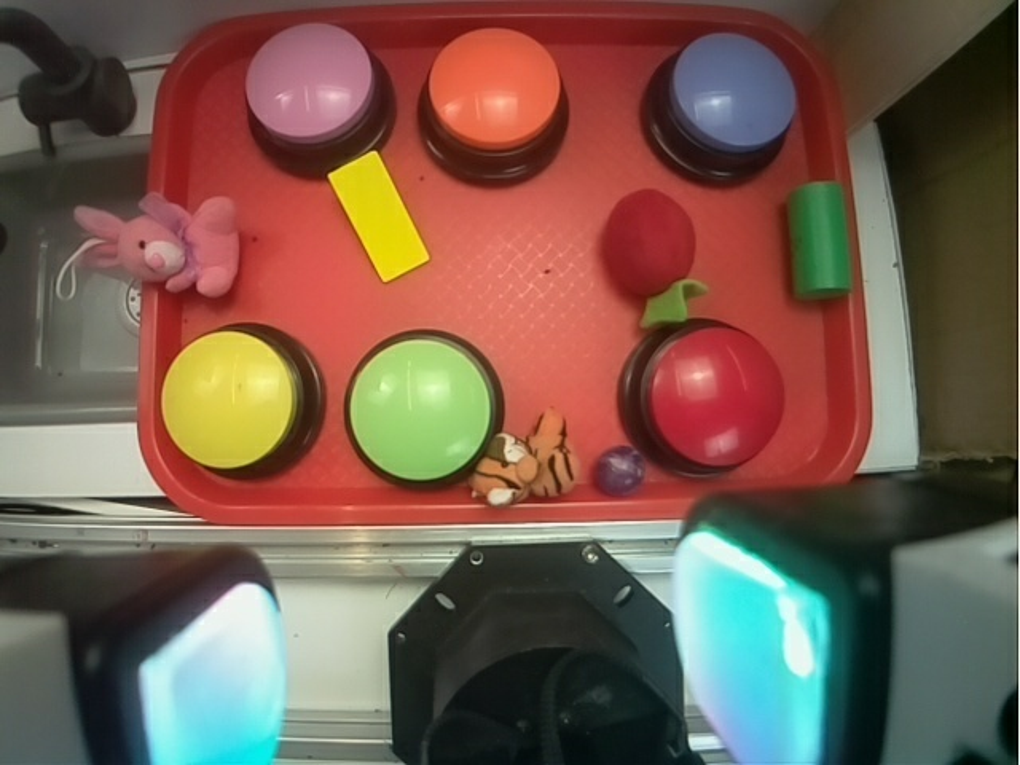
For a loop over y counting up from 0 in top-left-origin pixel coordinates, which is reached first, the fruit at x=649, y=243 or the red button at x=708, y=392?
=> the fruit
Suppose the image is rotated 180 degrees. Which of the red button at x=708, y=392 or the fruit at x=649, y=243 would end up nearer the bottom edge?
=> the fruit
Which side of the frame, left or right, is free of the red button at x=708, y=392?
=> left
If the red button at x=708, y=392 were pushed sideways toward the image's nearest edge, would it go right or left?
=> right
